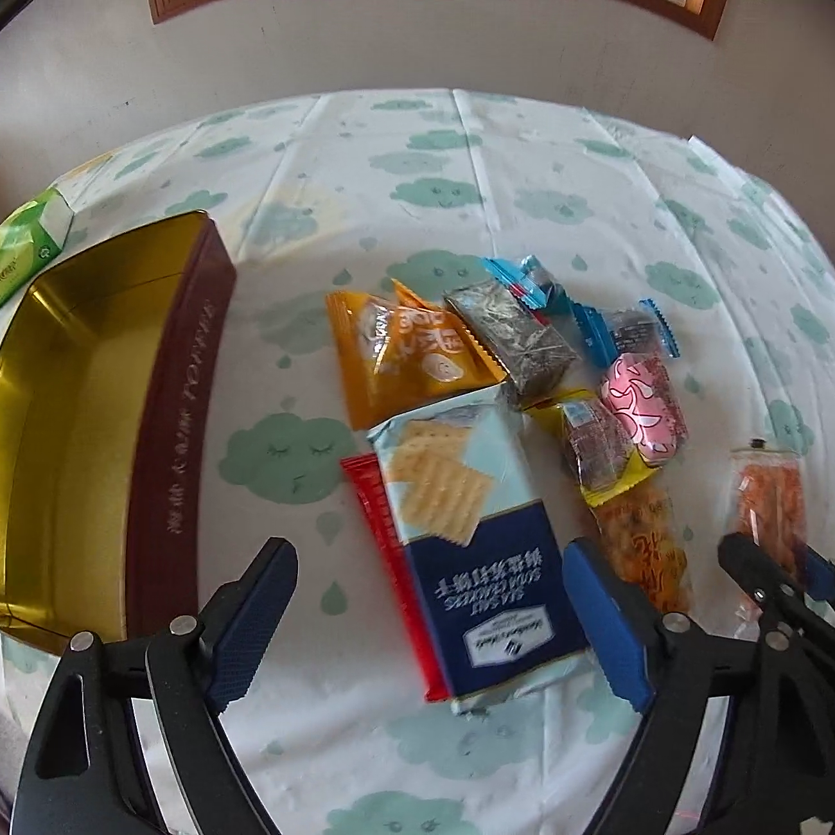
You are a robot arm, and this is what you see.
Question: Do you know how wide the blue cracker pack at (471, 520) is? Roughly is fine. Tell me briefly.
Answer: Somewhere near 52 millimetres.

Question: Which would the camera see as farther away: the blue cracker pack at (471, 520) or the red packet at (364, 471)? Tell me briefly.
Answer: the red packet

